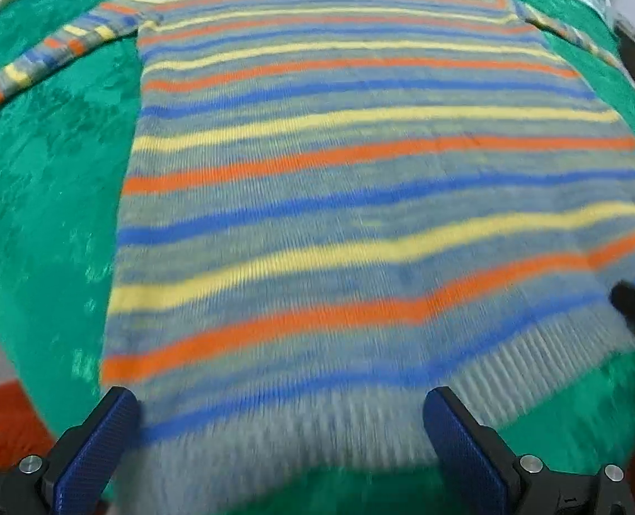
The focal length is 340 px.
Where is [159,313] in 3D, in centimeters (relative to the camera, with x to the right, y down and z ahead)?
(-5.9, 2.0, 11.8)

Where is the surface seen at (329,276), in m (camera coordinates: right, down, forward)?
(0.005, 0.007, 0.129)

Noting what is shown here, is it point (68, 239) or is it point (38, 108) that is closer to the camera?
point (68, 239)

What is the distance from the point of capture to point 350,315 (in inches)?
4.84

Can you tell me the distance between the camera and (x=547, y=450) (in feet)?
0.33

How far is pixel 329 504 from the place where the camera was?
0.09 meters

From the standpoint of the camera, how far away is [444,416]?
0.09 m

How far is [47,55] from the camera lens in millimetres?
199

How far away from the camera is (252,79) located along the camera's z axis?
7.21 inches

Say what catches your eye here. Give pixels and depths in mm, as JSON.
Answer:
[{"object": "green blanket", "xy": [32, 190], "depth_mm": 142}, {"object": "striped knit sweater", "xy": [367, 157], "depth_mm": 158}]

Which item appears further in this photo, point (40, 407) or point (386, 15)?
point (386, 15)

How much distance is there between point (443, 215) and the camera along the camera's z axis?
0.15m

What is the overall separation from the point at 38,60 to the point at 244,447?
13.73 inches

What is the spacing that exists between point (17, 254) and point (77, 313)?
0.06 meters

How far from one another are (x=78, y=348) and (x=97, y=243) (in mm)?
48

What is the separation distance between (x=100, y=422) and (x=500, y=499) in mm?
104

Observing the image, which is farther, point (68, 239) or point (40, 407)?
point (68, 239)

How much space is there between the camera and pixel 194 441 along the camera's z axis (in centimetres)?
9.7
